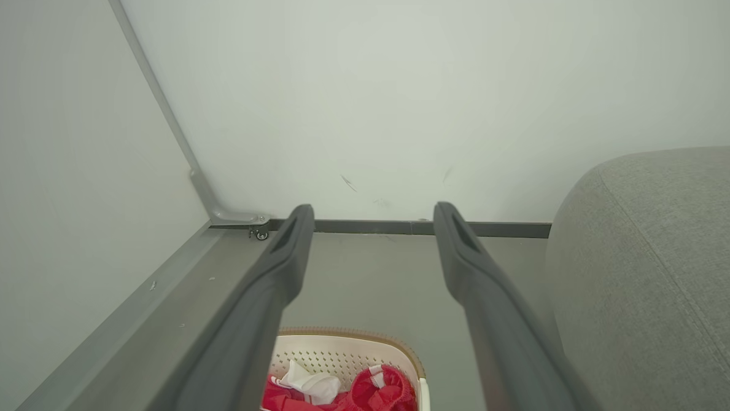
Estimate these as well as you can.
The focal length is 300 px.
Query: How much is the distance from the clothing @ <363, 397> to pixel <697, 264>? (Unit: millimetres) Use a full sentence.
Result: A string stretched from the clothing @ <363, 397> to pixel <697, 264> would measure 421 mm.
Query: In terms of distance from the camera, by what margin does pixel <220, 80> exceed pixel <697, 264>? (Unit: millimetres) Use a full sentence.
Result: Pixel <220, 80> is farther from the camera than pixel <697, 264> by 512 mm.
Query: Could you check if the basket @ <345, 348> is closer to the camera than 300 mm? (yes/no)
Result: No
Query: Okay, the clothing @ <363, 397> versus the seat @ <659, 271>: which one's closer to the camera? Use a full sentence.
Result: The clothing @ <363, 397> and the seat @ <659, 271> differ in depth, and the closer of them is the seat.
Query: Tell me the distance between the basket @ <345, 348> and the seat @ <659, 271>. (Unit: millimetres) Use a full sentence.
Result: From the basket @ <345, 348> to the seat @ <659, 271> it is 404 mm.
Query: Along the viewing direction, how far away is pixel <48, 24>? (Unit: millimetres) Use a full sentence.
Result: In camera coordinates, pixel <48, 24> has a depth of 573 mm.
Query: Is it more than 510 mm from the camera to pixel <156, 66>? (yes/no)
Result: Yes
